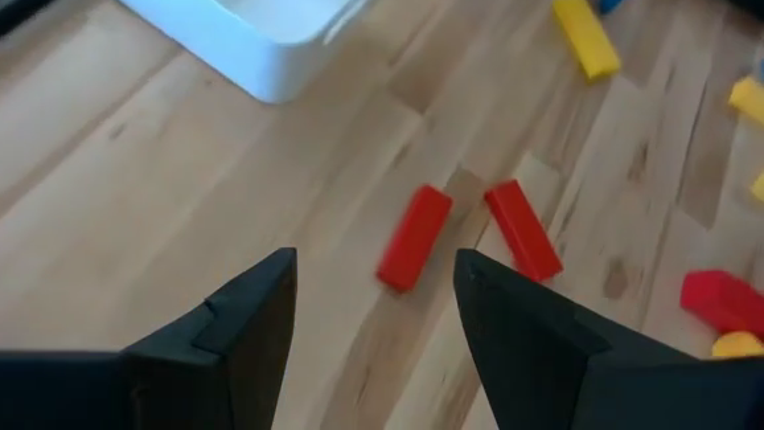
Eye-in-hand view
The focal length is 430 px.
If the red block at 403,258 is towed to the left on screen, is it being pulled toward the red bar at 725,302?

no

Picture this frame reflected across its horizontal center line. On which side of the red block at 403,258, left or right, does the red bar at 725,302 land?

right

